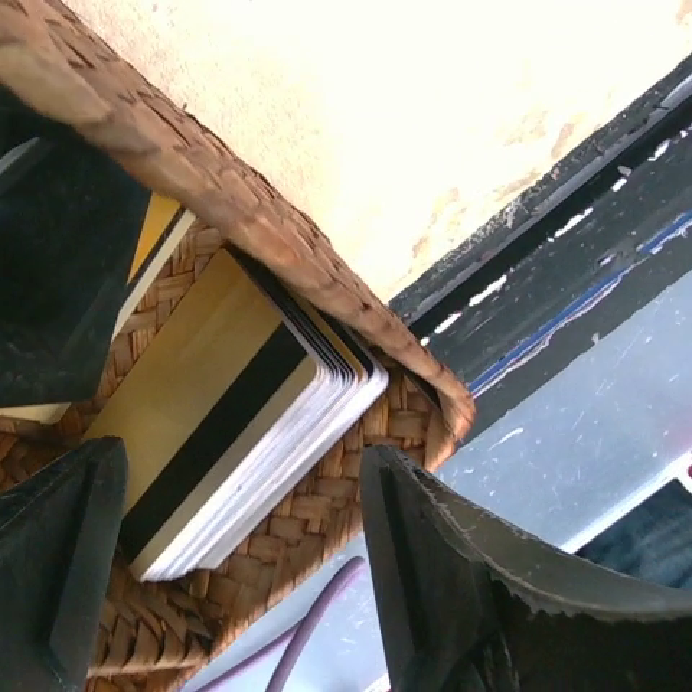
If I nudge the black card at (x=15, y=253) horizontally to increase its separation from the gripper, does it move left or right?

left

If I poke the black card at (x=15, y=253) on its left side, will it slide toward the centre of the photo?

yes

